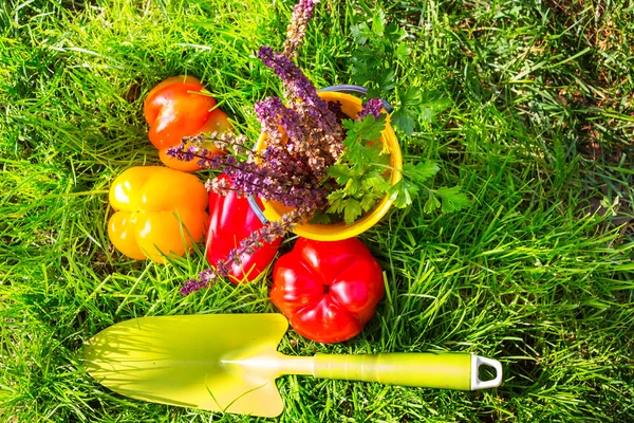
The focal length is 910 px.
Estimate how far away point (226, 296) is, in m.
0.728
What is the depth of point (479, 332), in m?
0.703
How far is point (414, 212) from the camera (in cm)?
72.0
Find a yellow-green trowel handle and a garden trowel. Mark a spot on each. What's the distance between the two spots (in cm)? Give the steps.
Yellow-green trowel handle: at (410, 370), depth ≈ 66.5 cm
Garden trowel: at (248, 362), depth ≈ 71.7 cm
Gap across the image ≈ 12.2 cm
Depth gap = 71.7 - 66.5 = 5.2 cm
Distance = √(gap across the image² + depth gap²) = √(12.2² + 5.2²) = 13.3 cm
